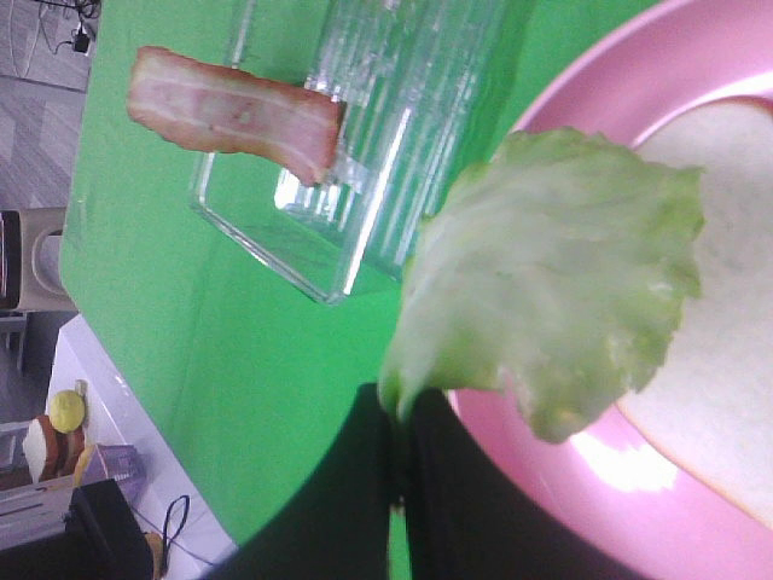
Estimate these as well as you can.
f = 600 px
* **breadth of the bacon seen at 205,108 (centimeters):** 4.3
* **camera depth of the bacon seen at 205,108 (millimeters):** 307
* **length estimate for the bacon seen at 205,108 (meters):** 0.110
